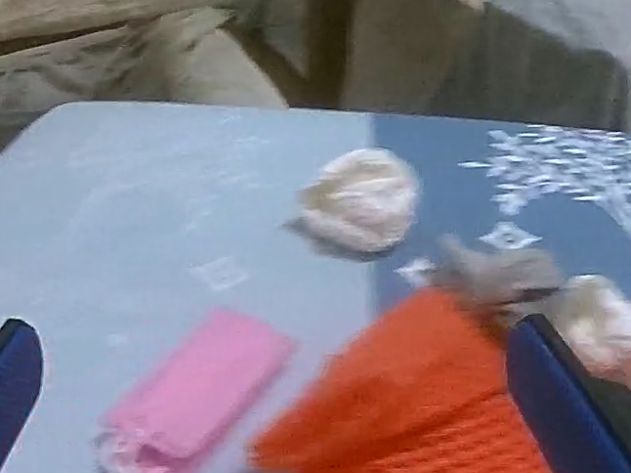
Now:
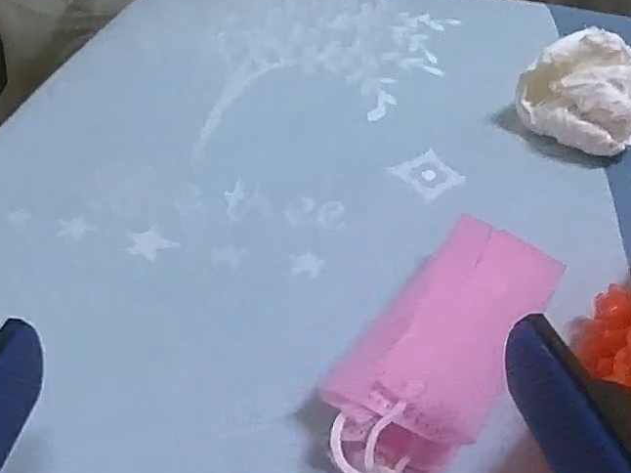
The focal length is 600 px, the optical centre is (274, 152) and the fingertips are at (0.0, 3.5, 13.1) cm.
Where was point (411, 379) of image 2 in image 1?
[158, 415]
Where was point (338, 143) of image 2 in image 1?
[158, 248]
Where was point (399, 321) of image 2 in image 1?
[158, 378]
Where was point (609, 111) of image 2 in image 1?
[368, 217]
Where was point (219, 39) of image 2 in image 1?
[87, 162]
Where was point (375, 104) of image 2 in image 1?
[194, 216]
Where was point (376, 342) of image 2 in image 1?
[140, 392]
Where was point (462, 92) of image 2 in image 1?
[270, 203]
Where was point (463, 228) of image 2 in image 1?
[215, 316]
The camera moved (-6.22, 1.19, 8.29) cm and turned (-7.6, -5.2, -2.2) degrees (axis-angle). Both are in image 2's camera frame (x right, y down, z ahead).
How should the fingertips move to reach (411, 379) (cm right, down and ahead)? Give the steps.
Match in image 1: (158, 415)
Lens distortion: too large to triangulate
Depth ≈ 14.1 cm
Right of the camera ≈ 3.5 cm
Down from the camera ≈ 5.7 cm
From the fingertips = (right, down, depth) − fingertips = (3.5, 5.7, 14.1) − (0.0, 3.5, 13.1) = (3.5, 2.2, 1.0) cm
Between the fingers? no
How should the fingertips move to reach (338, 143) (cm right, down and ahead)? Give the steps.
Match in image 1: (158, 248)
Lens distortion: small
Without the rotation = (158, 248) rotated by (7.6, 5.2, 2.2) degrees = (213, 163)
Shift in x = 213 − 338 = -125 px
Pixels from centre = 213 − 274 = -61 px
Depth = (focal length × move right − pixels from centre × move ahead) ÷ shift = (600 × (-6.22) − (-61) × 8.29) ÷ (-125) = (-3732 − (-505.69)) ÷ (-125) = -3226.31 ÷ (-125) = 25.8 cm
Right of the camera = (x − centre x) × depth ÷ focal length = (338 − 274) × 25.8 ÷ 600 = 2.8 cm
Down from the camera = (y − centre y) × depth ÷ focal length = (143 − 152) × 25.8 ÷ 600 = -0.4 cm
From the fingertips = (right, down, depth) − fingertips = (2.8, -0.4, 25.8) − (0.0, 3.5, 13.1) = (2.8, -3.9, 12.7) cm
Between the fingers? no
